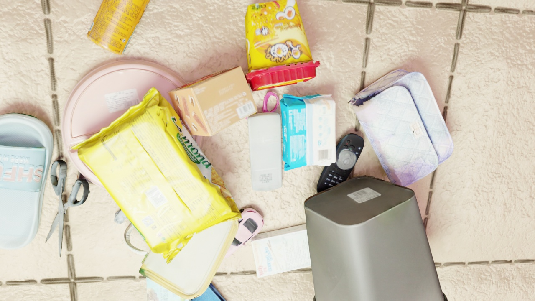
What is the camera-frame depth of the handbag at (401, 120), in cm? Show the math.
Edge pixels: (380, 77), (430, 173)
Physical size across the view ≈ 19.8 cm
Apparent size = √((430 − 380)² + (173 − 77)²) = 108 px
Focal length ≈ 380 px
Distance = focal length × physical size ÷ apparent size = 380 × 19.8 ÷ 108 = 69.7 cm
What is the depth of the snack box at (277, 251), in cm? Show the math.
Edge pixels: (253, 256), (308, 244)
Physical size across the view ≈ 11.2 cm
Apparent size = √((308 − 253)² + (256 − 244)²) = 56 px
Distance = focal length × physical size ÷ apparent size = 380 × 11.2 ÷ 56 = 76.0 cm
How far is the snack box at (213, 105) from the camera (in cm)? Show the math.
Edge pixels: (180, 118), (250, 87)
Physical size across the view ≈ 12.1 cm
Apparent size = √((250 − 180)² + (118 − 87)²) = 77 px
Distance = focal length × physical size ÷ apparent size = 380 × 12.1 ÷ 77 = 59.7 cm
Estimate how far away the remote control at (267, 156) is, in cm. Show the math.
Edge pixels: (264, 112), (268, 190)
Physical size across the view ≈ 14.2 cm
Apparent size = √((268 − 264)² + (190 − 112)²) = 78 px
Distance = focal length × physical size ÷ apparent size = 380 × 14.2 ÷ 78 = 69.2 cm
